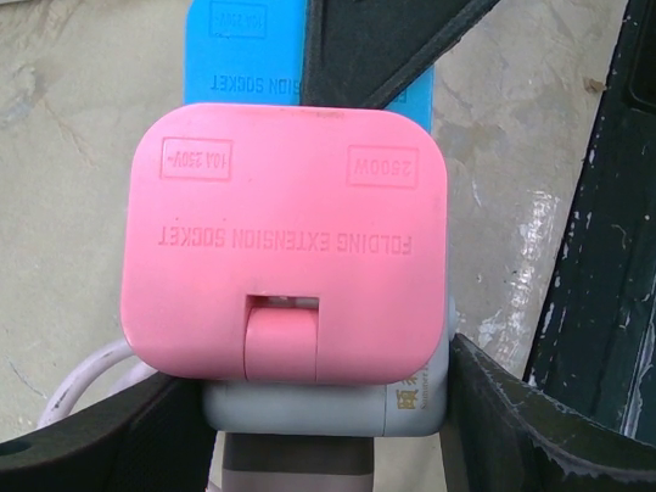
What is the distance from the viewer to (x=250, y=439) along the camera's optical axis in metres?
0.129

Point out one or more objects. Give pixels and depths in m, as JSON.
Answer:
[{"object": "socket", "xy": [366, 409], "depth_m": 0.116}, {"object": "plug", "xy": [282, 242], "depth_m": 0.103}]

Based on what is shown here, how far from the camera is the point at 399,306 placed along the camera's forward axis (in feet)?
0.330

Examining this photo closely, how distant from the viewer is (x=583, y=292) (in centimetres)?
31.1

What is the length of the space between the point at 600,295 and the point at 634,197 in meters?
0.070

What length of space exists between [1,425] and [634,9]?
19.16 inches

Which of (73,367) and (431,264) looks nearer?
(431,264)

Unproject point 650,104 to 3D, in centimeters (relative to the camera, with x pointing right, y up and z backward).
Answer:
(21.6, 9.5, -33.4)

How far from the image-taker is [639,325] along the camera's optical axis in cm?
30.3

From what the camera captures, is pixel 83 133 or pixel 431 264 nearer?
pixel 431 264

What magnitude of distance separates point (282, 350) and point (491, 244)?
9.73 inches

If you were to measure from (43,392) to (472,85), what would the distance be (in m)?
0.325

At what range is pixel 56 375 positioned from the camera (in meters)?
0.305

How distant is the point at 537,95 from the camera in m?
0.347

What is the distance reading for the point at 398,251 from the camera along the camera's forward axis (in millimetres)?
102

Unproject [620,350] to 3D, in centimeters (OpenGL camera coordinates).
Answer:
(17.6, -6.3, -30.0)

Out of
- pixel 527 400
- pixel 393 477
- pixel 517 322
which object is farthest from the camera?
pixel 517 322

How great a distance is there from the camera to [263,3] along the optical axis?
13.3cm
